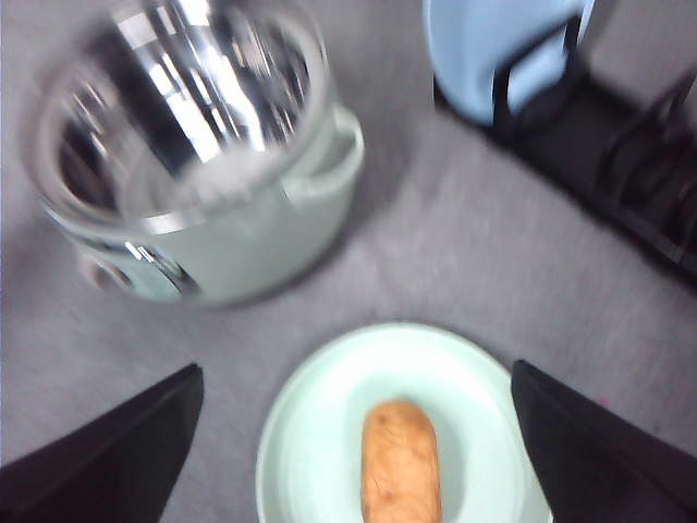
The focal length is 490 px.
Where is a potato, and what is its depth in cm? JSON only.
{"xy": [400, 489], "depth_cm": 29.8}
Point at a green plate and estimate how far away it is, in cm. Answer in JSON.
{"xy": [427, 365], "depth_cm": 37.5}
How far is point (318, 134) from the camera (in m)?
0.347
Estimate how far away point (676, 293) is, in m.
0.386
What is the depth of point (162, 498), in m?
0.104
